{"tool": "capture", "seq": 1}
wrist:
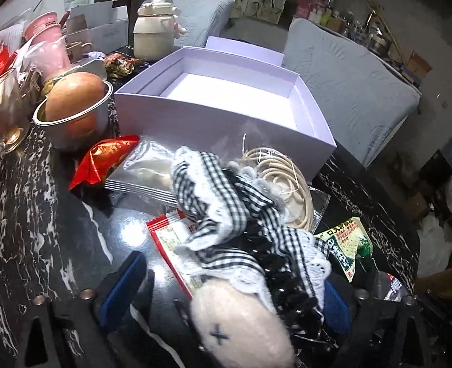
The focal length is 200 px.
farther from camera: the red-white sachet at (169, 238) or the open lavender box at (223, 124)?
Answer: The open lavender box
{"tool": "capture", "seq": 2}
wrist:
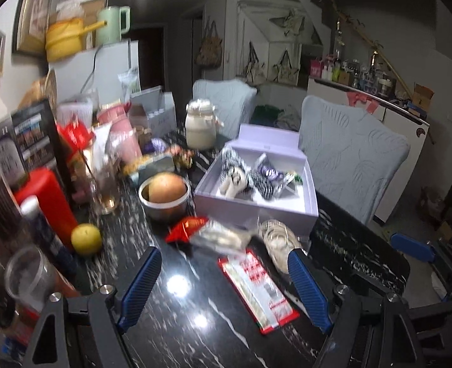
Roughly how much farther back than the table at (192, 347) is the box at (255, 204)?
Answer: 14.4 centimeters
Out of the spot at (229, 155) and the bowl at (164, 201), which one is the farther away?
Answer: The spot at (229, 155)
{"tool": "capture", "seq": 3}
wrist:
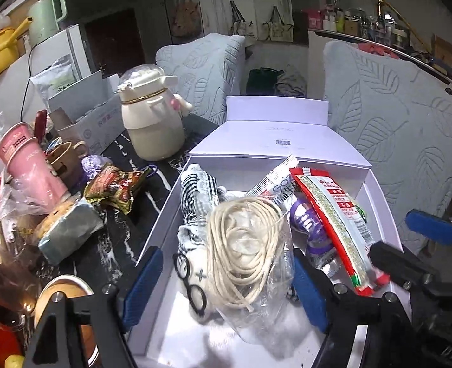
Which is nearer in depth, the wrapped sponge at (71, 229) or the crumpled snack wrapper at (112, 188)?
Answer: The wrapped sponge
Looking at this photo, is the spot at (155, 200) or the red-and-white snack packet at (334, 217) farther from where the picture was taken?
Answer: The spot at (155, 200)
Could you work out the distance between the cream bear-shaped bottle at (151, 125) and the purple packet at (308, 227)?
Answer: 25.2 centimeters
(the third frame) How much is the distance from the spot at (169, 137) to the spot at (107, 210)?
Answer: 15.3 centimeters
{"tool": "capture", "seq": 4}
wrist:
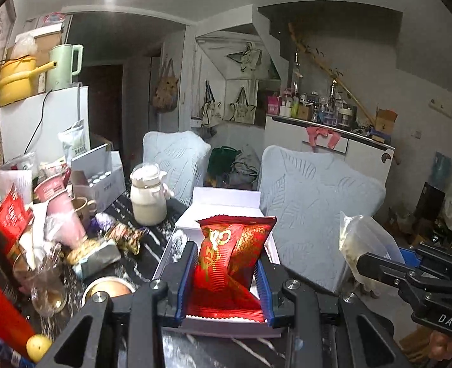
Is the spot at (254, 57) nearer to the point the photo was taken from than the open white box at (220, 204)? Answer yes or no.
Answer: No
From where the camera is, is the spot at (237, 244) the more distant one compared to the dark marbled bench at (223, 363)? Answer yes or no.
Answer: No
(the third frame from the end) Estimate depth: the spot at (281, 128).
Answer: 207.5 centimeters
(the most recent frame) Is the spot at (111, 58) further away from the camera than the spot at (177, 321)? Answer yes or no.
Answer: Yes
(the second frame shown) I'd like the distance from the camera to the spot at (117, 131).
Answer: 44.5 centimeters
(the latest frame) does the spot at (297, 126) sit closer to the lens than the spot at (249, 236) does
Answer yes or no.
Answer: No
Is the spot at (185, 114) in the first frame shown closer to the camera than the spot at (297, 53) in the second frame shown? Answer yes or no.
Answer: Yes
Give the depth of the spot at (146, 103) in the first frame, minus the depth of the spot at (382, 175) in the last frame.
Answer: -96.9 centimeters
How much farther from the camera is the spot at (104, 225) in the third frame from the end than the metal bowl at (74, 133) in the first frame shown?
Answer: 19.0 centimeters
